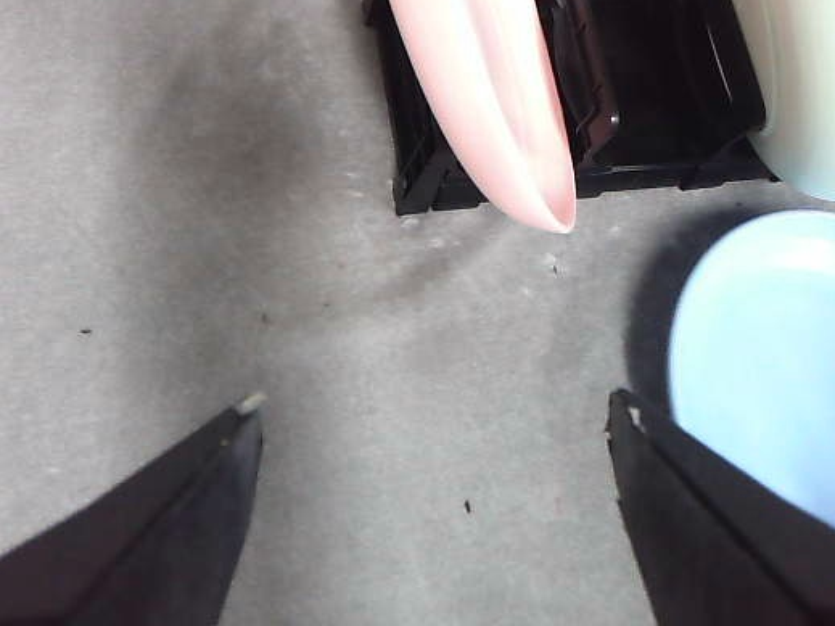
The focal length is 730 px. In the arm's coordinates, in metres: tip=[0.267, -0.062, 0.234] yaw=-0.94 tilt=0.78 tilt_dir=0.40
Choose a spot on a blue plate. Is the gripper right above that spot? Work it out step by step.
Blue plate: pixel (805, 351)
Spot straight below the gripper: (332, 498)
Error right in the image ~ 0.246 m
Error up in the image ~ 0.077 m
Image right, in the arm's axes = (cos(yaw), sin(yaw)) = (cos(-0.94), sin(-0.94)) = (0.590, -0.808)
Image up, in the arm's axes = (-sin(yaw), cos(yaw)) = (0.808, 0.590)
Move = error right * image right + error up * image up = 0.246 * (0.590, -0.808) + 0.077 * (0.808, 0.590) = (0.207, -0.153) m
Target = tip + move = (0.267, -0.062) + (0.207, -0.153) = (0.474, -0.215) m
Distance to move = sqrt(0.207**2 + (-0.153)**2) = 0.257 m
Lined up (within 0.02 m)? 0.257 >= 0.02, so no
